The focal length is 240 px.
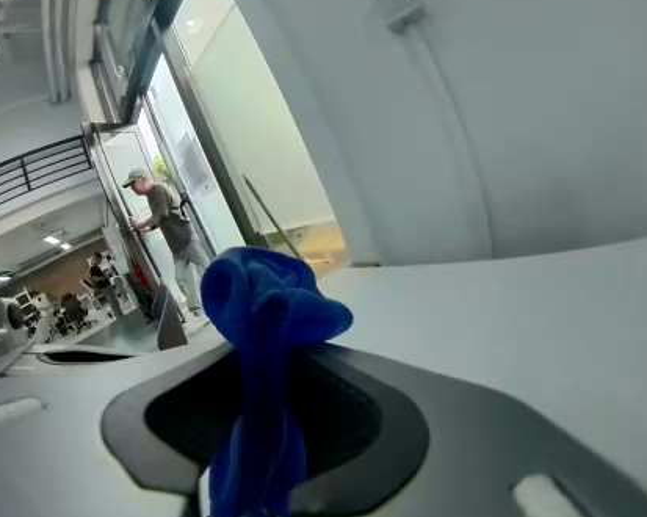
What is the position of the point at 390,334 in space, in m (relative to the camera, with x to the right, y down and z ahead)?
(0.096, 0.107, 0.338)

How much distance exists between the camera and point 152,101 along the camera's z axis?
1.513 meters

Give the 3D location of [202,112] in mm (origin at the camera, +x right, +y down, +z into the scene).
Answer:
(-757, -948, 1217)

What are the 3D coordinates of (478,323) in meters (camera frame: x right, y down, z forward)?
(0.197, 0.085, 0.288)

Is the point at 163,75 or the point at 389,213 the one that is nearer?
the point at 389,213

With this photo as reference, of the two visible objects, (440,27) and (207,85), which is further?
(207,85)

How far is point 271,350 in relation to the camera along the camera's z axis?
0.095 m

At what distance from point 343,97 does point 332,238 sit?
0.814 m

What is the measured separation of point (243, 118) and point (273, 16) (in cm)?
76.0

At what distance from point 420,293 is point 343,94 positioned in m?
0.457

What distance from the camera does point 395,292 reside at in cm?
43.0

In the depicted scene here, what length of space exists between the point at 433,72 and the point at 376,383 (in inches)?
21.04

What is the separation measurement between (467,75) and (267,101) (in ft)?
3.059

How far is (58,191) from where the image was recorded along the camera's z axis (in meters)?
2.448

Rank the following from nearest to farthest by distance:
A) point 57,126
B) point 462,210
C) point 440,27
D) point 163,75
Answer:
point 440,27 → point 462,210 → point 163,75 → point 57,126

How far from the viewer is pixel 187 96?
114.5 centimetres

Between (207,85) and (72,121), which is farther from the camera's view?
(72,121)

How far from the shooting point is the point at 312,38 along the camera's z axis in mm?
431

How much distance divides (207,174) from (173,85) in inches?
30.60

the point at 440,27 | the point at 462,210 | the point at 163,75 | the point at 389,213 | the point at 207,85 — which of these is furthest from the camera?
the point at 163,75

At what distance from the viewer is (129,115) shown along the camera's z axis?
1.821m

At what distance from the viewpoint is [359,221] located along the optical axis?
2.096 ft

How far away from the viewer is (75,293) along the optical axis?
308.8 centimetres
